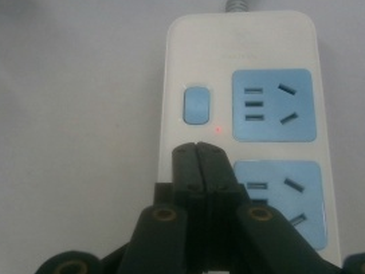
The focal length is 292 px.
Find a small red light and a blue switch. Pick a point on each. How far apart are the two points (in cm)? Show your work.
Small red light: pixel (217, 128), depth ≈ 12.5 cm
Blue switch: pixel (195, 105), depth ≈ 12.9 cm
Difference across the image ≈ 1.4 cm
Depth difference = 12.9 − 12.5 = 0.4 cm
Distance = √(difference across the image² + depth difference²) = √(1.4² + 0.4²) = 1.5 cm
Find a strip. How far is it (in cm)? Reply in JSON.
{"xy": [242, 59], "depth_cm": 13.2}
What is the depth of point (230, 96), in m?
0.13
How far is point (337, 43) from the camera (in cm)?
16.0
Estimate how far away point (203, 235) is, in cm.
7.8
